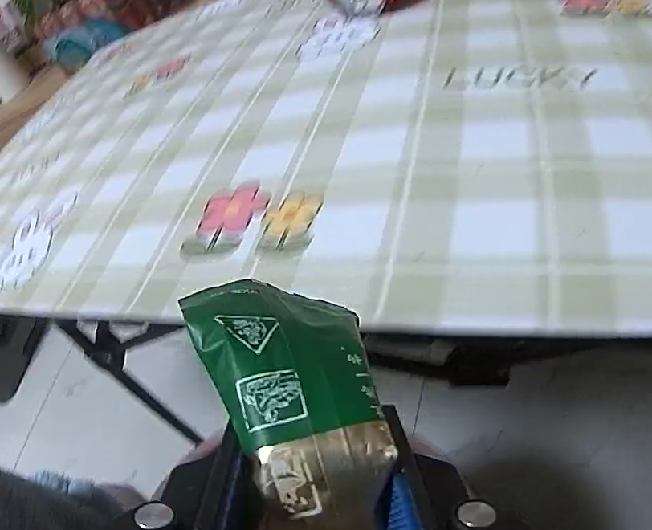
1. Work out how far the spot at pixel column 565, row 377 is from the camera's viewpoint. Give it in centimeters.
62.9 centimeters
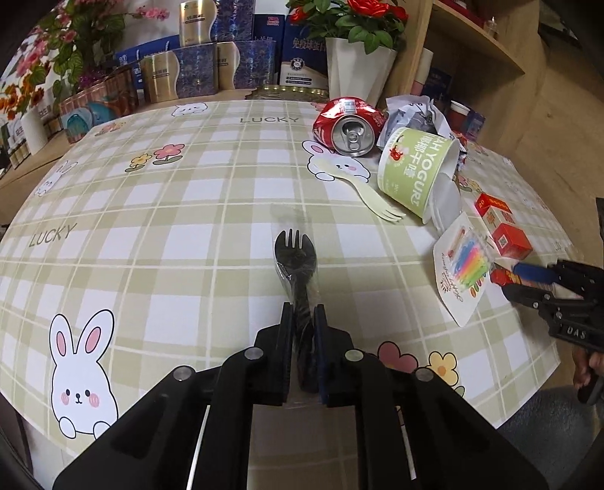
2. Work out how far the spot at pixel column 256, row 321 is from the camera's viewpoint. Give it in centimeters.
12.8 centimeters
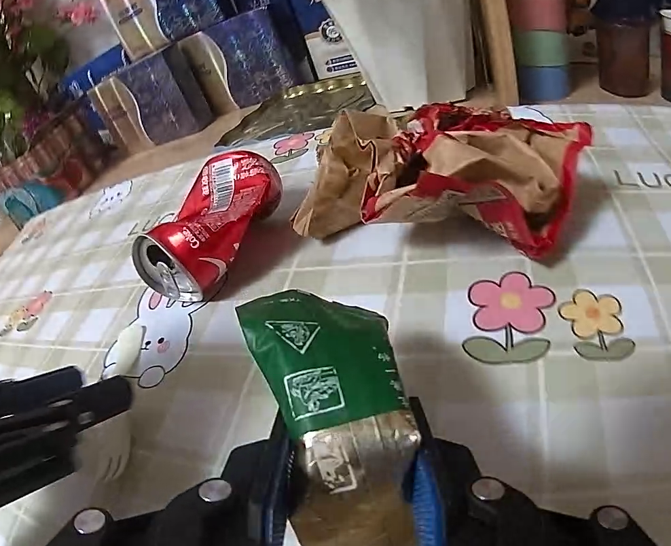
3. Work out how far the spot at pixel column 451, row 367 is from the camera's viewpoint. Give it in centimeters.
16.8 centimeters
